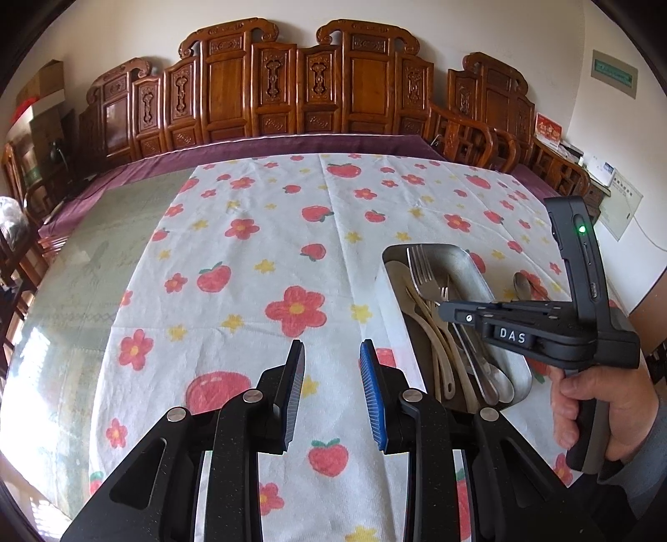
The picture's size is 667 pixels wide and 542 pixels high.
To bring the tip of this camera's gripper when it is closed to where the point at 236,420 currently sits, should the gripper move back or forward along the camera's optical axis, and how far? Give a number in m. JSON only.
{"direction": "back", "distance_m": 0.066}

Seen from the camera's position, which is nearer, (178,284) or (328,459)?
(328,459)

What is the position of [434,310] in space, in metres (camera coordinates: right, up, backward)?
(0.116, -0.030, -0.276)

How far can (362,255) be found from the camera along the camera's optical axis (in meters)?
0.356

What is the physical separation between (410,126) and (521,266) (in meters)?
1.083

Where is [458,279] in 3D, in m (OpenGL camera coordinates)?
(0.168, 0.006, -0.315)

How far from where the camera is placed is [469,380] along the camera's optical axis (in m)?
0.222

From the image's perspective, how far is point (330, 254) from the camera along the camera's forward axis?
35.6 centimetres

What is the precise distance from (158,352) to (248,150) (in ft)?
3.092

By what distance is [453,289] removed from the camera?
32.2 centimetres

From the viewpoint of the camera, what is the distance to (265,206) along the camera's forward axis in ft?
1.412

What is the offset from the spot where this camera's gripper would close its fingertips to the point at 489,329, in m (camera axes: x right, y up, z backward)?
(0.102, 0.005, -0.012)

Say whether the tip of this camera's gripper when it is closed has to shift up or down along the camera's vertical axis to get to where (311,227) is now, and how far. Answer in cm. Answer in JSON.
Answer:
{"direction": "up", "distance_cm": 12.2}

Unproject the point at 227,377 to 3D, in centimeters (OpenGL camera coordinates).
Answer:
(-10.7, -9.5, -23.2)

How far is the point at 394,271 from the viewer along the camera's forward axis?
30.2 cm

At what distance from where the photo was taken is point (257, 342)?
10.28 inches

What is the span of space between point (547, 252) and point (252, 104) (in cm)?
128.8

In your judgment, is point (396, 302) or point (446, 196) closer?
point (396, 302)

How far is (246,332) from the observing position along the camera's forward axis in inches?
10.58

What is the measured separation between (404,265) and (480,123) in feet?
2.712

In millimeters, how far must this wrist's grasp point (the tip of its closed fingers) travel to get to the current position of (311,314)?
160

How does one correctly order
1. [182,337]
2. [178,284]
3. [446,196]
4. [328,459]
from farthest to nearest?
[446,196]
[178,284]
[182,337]
[328,459]

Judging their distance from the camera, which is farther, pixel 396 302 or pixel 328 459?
pixel 396 302

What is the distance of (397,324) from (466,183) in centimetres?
53.1

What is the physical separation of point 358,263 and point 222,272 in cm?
18.4

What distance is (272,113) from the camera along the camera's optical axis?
1.014m

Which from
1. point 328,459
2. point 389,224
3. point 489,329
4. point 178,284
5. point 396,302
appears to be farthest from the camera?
point 389,224
